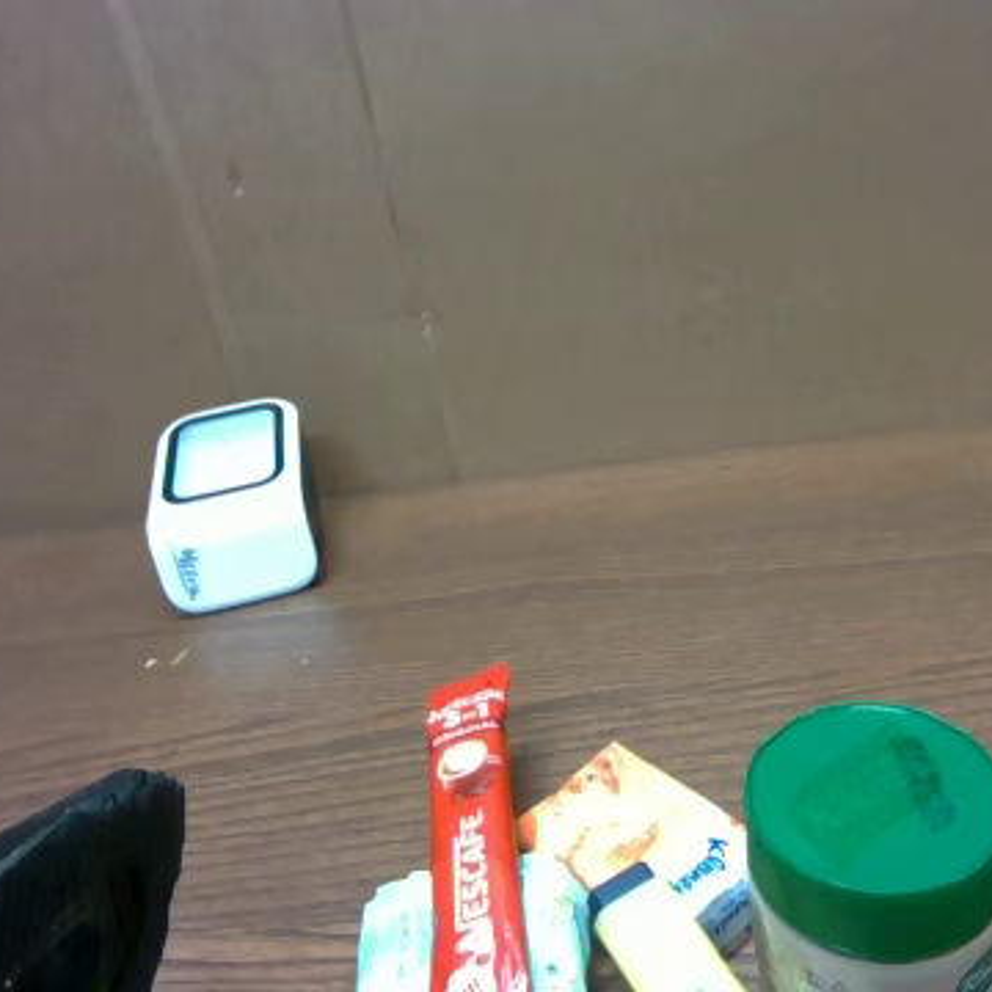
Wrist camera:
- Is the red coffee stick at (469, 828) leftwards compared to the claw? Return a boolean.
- true
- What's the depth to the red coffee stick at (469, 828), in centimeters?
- 28.1 cm
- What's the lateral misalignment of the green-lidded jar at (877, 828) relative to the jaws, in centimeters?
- 6.2 cm right
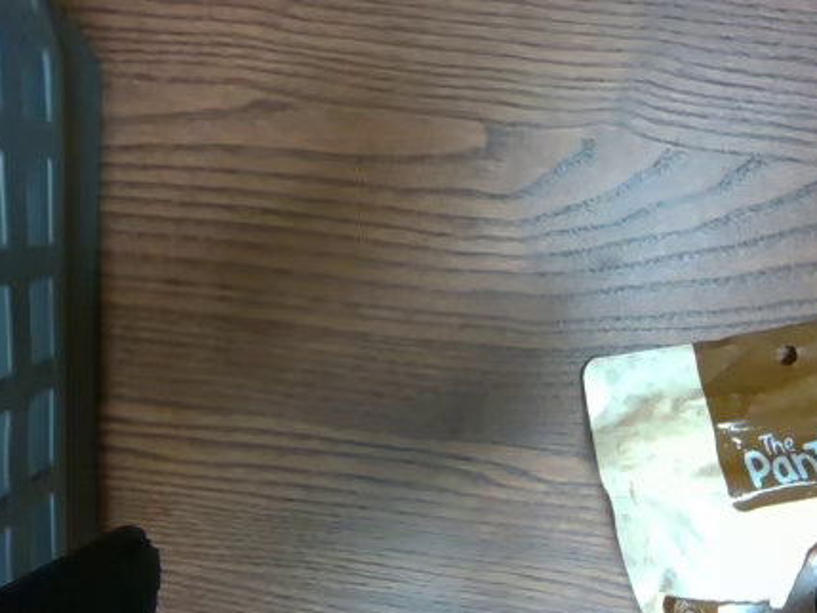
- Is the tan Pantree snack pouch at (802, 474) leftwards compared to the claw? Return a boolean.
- false
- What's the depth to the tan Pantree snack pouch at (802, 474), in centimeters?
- 25.2 cm
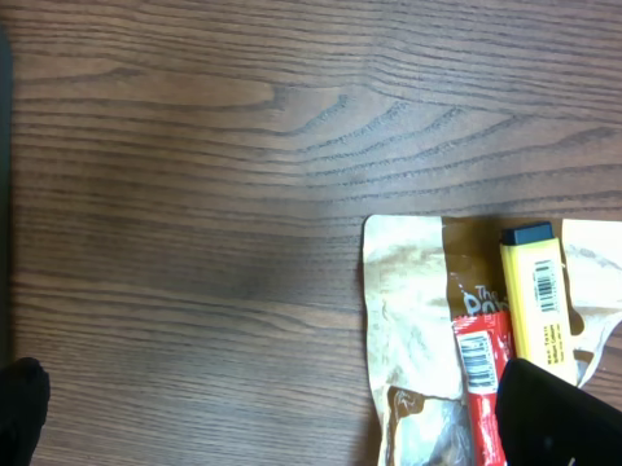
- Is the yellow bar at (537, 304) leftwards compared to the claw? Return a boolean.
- false
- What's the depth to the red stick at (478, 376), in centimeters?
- 21.9 cm
